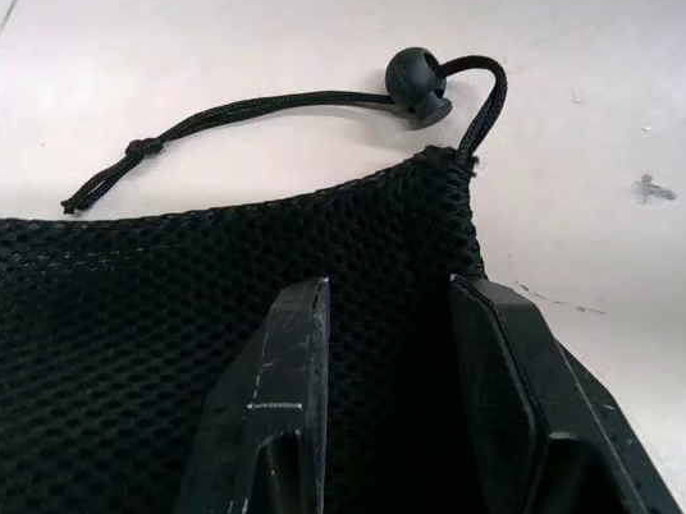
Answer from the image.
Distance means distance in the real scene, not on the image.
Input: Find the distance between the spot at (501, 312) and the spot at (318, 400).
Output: 1.1 inches
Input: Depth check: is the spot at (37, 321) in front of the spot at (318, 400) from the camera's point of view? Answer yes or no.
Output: No
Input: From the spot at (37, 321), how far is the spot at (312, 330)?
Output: 2.6 inches
